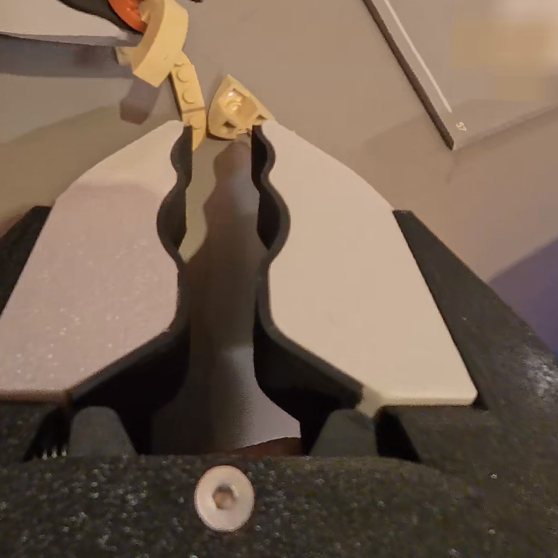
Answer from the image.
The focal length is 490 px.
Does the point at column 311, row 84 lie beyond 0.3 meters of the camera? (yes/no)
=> No
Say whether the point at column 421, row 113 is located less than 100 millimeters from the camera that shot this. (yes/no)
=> No
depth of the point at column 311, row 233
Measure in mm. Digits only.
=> 91
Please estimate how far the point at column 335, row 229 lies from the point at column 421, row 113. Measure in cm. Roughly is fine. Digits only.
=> 11
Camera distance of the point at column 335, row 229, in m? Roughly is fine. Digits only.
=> 0.09
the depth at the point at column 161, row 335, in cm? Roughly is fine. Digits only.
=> 7
